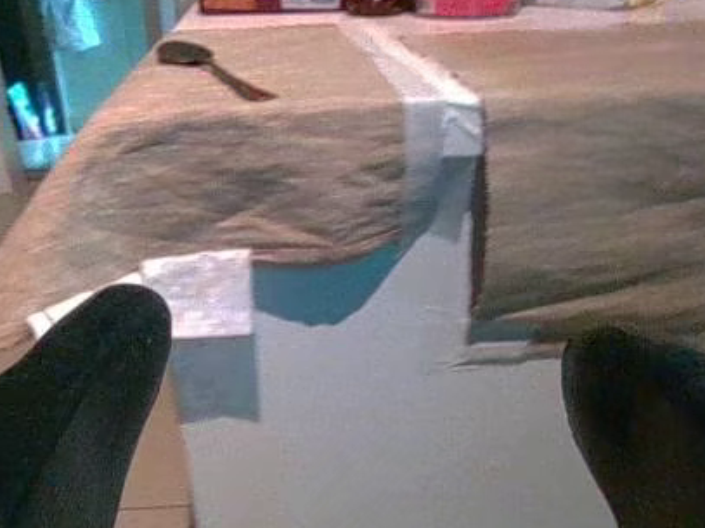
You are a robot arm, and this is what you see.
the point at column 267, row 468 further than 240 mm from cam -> Yes
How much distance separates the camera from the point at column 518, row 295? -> 44.1 cm
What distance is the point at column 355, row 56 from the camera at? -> 50.6 cm
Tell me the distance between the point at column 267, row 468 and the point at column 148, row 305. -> 45.6 cm
